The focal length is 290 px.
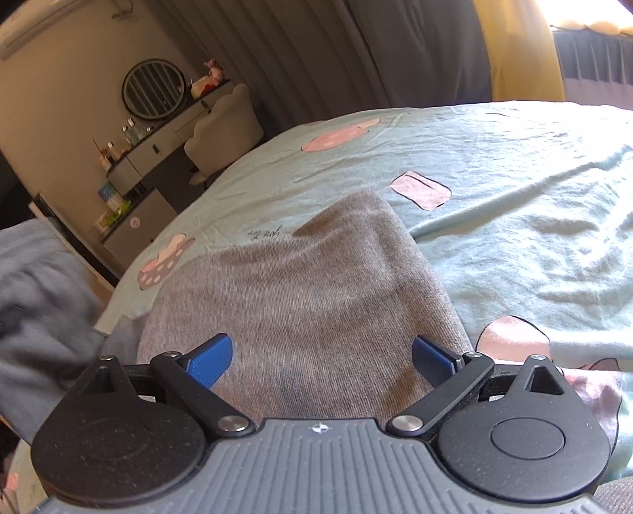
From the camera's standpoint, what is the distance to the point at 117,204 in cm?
144.2

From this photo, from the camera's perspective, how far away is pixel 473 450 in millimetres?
45

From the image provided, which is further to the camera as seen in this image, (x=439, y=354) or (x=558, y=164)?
(x=558, y=164)

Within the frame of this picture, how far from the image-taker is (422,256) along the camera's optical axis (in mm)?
212

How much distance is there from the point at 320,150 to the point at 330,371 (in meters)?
0.42

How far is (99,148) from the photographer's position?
1.32m

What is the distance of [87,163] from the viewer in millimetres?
1295

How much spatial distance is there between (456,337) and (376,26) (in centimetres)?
119.9

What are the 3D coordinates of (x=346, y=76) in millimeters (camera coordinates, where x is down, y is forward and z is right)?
(-863, 1122, 118)

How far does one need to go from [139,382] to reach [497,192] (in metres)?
0.29

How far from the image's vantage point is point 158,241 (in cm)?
58.9

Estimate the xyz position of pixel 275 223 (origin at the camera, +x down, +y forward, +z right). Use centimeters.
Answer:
(-5.9, 37.9, -5.7)

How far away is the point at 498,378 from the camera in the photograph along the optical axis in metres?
0.08

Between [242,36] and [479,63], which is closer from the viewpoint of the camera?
[479,63]

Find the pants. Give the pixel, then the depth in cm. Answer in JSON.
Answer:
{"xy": [301, 305], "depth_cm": 23.0}

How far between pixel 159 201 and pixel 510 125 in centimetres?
153.5

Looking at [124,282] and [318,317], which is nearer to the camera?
[318,317]

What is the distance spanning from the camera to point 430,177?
29.3cm
